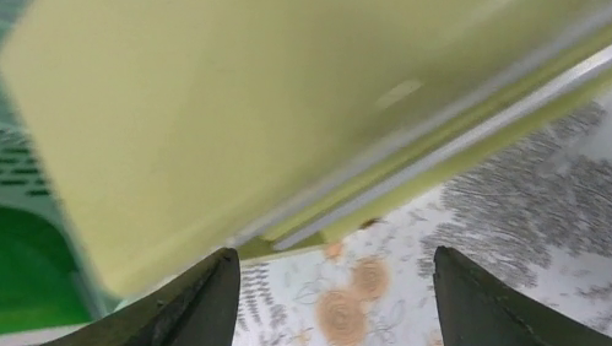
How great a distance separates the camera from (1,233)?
44.6cm

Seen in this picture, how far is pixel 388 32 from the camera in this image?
161 mm

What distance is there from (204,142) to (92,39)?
7.3 cm

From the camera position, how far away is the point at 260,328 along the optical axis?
17.51 inches

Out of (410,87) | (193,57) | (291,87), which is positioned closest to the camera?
(410,87)

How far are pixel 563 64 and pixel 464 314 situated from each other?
6.06 inches

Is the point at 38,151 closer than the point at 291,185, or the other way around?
the point at 291,185

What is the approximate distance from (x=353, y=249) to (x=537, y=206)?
0.14 meters

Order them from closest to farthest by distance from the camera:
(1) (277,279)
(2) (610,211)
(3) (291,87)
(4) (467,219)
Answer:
(3) (291,87)
(2) (610,211)
(4) (467,219)
(1) (277,279)

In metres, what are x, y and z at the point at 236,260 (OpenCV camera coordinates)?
(-0.018, 0.024, 0.143)

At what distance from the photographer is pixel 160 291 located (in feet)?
0.36

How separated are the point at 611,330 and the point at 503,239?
0.251 feet

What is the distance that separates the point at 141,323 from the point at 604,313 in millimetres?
277

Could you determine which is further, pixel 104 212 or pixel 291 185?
pixel 104 212

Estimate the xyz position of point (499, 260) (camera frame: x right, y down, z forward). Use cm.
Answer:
(12.0, 5.4, 31.8)

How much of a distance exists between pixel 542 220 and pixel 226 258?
0.23 meters

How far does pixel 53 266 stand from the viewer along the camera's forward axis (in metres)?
0.45

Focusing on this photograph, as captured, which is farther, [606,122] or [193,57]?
[606,122]

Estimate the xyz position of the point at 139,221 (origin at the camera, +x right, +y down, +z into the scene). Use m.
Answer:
(-0.073, 0.022, 0.239)

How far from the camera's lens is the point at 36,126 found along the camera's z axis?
0.876 feet

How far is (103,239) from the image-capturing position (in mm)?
253

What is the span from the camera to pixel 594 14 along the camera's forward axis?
15.3 cm

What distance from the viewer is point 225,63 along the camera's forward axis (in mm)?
197
